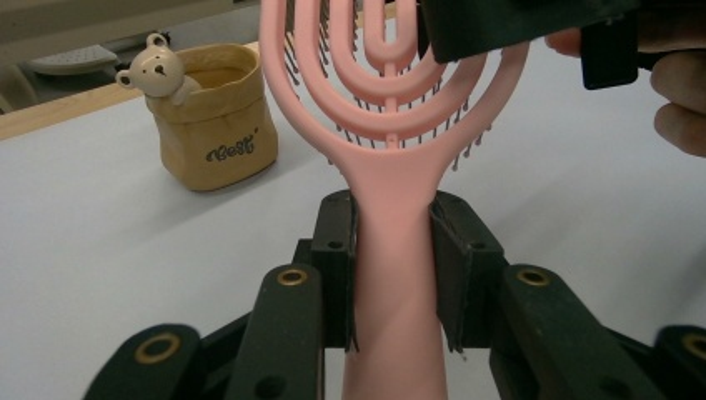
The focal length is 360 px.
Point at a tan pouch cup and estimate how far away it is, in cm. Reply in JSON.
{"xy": [217, 129], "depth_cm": 23.1}
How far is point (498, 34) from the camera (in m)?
0.077
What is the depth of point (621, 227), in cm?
23.6
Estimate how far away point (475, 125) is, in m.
0.084
